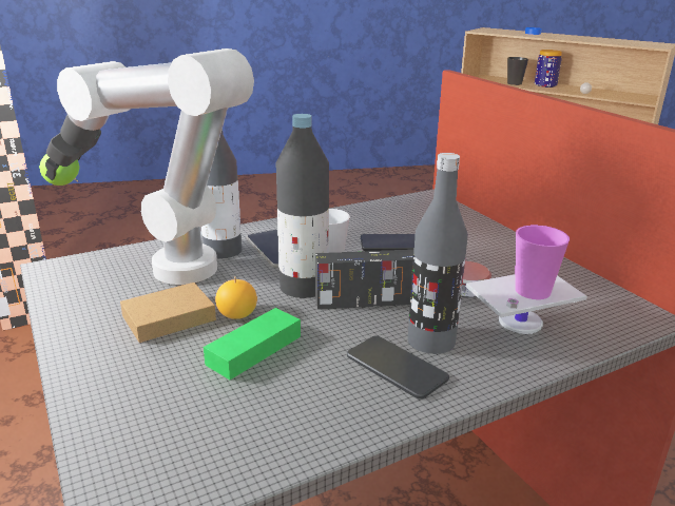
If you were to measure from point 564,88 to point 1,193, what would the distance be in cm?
196.8

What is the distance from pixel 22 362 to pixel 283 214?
1330mm

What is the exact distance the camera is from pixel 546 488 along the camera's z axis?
4.750ft

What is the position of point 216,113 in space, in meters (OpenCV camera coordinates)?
(-0.188, -0.218, 0.972)

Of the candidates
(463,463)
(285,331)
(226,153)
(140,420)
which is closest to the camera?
(140,420)

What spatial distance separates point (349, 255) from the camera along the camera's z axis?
104.3 cm

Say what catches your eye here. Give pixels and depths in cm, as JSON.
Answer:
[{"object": "block", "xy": [251, 343], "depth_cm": 90.6}, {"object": "box", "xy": [363, 278], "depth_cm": 103.9}, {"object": "bottle", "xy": [438, 266], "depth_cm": 87.6}]

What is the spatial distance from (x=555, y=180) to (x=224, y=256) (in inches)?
26.81

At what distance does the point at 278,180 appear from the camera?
1.018 metres

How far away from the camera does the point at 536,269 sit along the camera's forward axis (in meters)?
0.936

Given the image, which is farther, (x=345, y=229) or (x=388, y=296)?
(x=345, y=229)

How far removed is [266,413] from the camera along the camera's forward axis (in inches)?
32.15

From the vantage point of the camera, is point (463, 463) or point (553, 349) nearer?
point (553, 349)

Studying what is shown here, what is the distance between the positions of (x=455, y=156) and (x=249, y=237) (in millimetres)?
579

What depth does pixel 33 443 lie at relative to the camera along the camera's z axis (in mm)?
1631

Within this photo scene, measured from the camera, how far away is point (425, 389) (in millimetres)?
851

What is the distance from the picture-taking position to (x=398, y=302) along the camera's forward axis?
106.7 cm

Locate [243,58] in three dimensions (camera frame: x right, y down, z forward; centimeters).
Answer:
(-14.7, -30.3, 97.0)
